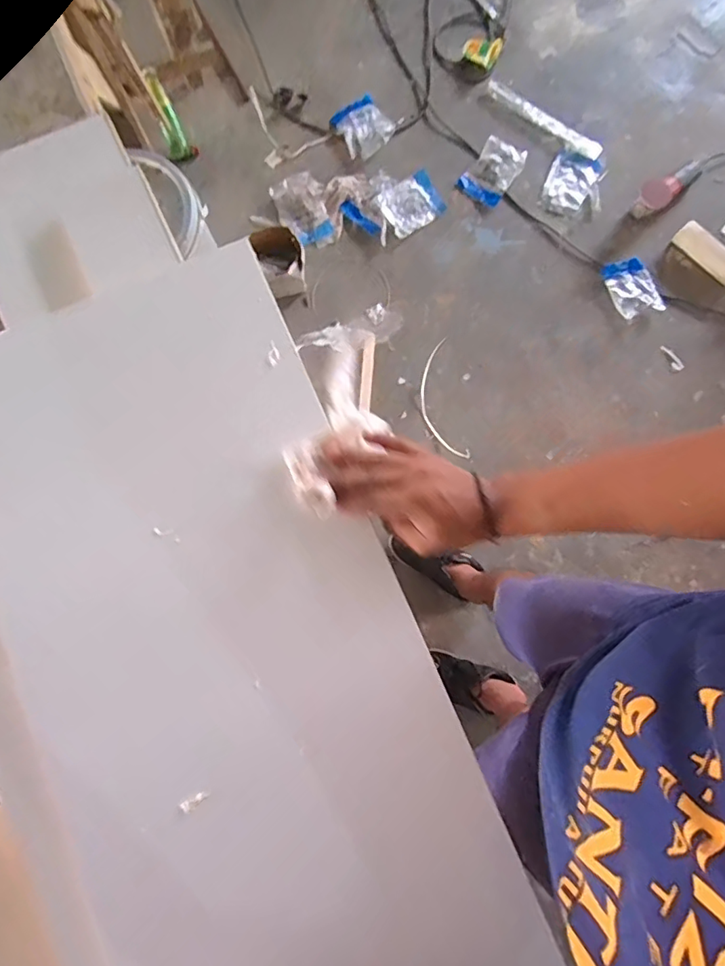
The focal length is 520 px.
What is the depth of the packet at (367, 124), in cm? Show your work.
Opposite edges: (351, 159), (395, 122)
True span: about 17.0 cm
Apparent span = sqrt((395 - 351)^2 + (159 - 122)^2) = 57 px
Depth = focal length * true span / apparent span = 520 * 17.0 / 57 = 155.1 cm
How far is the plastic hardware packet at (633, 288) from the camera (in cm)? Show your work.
Opposite edges: (614, 262), (638, 316)
True span: about 16.4 cm
Apparent span = sqrt((638 - 614)^2 + (316 - 262)^2) = 59 px
Depth = focal length * true span / apparent span = 520 * 16.4 / 59 = 144.5 cm
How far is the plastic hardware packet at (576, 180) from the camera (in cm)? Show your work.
Opposite edges: (569, 152), (569, 218)
True span: about 19.2 cm
Apparent span = 218 - 152 = 66 px
Depth = focal length * true span / apparent span = 520 * 19.2 / 66 = 151.3 cm
